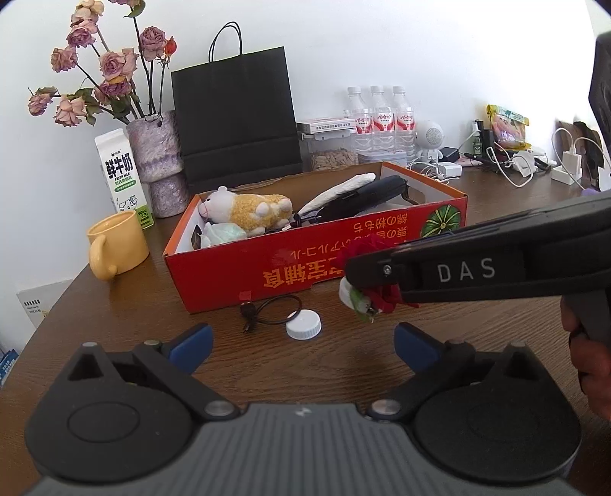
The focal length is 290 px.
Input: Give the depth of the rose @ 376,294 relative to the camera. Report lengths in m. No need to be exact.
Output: 0.16
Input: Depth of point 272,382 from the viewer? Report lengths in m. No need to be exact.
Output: 0.19
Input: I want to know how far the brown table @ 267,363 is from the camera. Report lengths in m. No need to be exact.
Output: 0.21
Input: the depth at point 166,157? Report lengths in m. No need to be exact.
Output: 0.54
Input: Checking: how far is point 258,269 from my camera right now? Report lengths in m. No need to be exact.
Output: 0.26
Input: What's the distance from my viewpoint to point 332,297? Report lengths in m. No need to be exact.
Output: 0.27
